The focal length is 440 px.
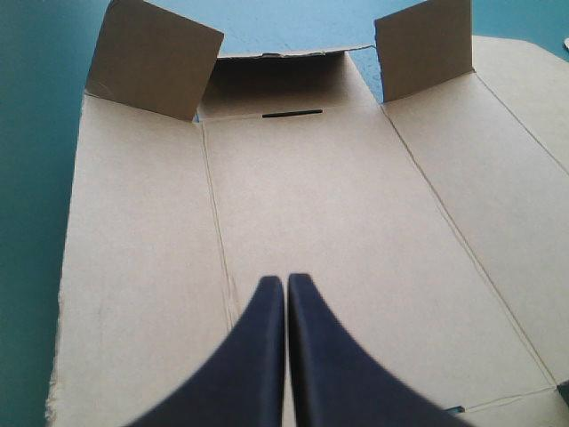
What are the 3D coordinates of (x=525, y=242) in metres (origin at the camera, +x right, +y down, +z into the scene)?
(0.186, 0.039, 0.337)

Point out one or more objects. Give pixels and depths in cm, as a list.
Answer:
- base panel [312, 213]: 34.7 cm

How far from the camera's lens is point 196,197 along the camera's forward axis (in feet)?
1.151

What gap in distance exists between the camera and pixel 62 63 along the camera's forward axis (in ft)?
1.562

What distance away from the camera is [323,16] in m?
0.572

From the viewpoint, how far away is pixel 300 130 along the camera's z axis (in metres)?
0.419

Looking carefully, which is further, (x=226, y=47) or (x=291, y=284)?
(x=226, y=47)

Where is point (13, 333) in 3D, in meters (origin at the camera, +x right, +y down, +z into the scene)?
(-0.165, 0.087, 0.274)

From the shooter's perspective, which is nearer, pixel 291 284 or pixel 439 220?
pixel 291 284

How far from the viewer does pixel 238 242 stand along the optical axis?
0.326 m

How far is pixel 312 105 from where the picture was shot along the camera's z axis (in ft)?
1.460

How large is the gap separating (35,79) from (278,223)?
12.15 inches

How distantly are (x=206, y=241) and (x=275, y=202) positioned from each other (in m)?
0.065

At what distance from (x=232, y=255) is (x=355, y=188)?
0.121 metres

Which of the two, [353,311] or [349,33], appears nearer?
[353,311]

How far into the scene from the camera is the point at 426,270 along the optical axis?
12.47 inches

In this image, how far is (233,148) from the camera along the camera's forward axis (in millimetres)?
395

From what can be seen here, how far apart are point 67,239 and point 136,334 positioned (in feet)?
0.282
